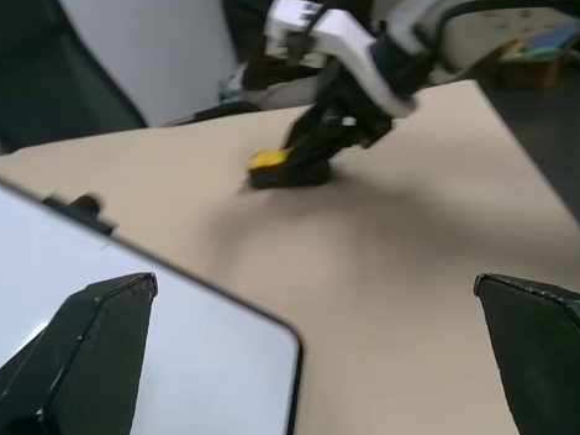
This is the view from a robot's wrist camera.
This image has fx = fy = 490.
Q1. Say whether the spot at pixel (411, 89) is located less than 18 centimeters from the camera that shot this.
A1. No.

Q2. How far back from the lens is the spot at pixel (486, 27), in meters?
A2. About 0.295 meters from the camera.

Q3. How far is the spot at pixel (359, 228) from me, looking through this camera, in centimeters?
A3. 39.8 centimeters or so.

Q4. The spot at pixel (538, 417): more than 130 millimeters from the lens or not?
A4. No.

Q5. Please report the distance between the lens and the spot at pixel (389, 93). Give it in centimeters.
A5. It's 33.6 centimeters away.

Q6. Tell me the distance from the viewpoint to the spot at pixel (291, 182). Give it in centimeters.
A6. The spot at pixel (291, 182) sits about 45.6 centimeters away.

